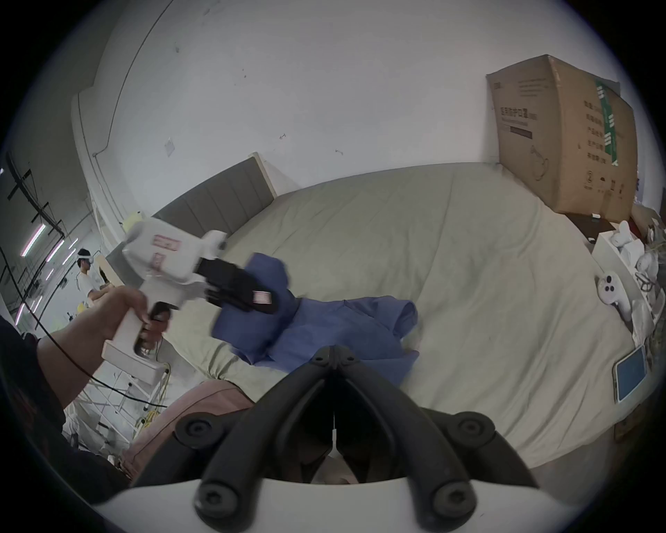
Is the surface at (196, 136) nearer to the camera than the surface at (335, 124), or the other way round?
the surface at (335, 124)
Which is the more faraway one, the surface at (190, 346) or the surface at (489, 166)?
the surface at (489, 166)
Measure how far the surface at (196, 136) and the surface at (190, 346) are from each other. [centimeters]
180.4cm
